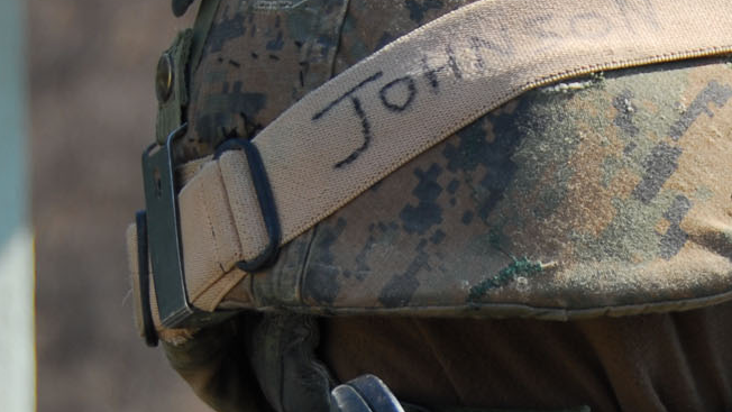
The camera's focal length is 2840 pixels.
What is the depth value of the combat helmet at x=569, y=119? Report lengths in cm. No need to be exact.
92cm or so.
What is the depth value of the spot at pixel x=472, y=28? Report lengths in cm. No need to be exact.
92cm or so.
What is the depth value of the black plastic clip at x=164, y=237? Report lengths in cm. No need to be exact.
98cm or so.
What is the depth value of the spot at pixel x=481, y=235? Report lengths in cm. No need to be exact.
91cm or so.
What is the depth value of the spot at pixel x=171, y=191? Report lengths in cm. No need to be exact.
98cm or so.
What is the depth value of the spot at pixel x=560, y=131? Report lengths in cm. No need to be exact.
92cm or so.
